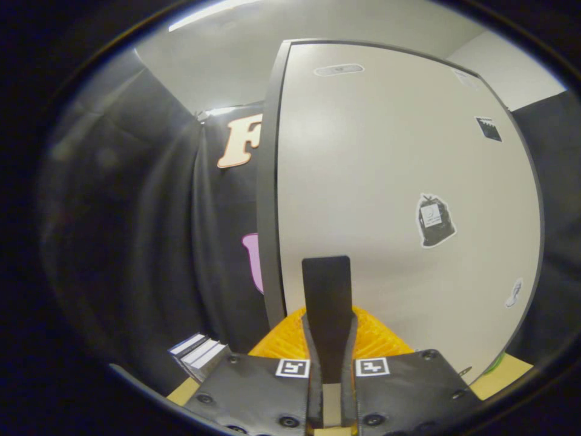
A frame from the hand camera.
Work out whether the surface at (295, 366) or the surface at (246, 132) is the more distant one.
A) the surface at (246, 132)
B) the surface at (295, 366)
A)
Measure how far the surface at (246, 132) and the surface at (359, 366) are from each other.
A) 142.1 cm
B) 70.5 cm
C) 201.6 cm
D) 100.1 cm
D)
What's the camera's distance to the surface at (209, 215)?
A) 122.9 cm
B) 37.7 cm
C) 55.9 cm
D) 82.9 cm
D)
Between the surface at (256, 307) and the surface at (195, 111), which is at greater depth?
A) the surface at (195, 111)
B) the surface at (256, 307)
A)
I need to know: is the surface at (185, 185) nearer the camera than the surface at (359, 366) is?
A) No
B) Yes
A)
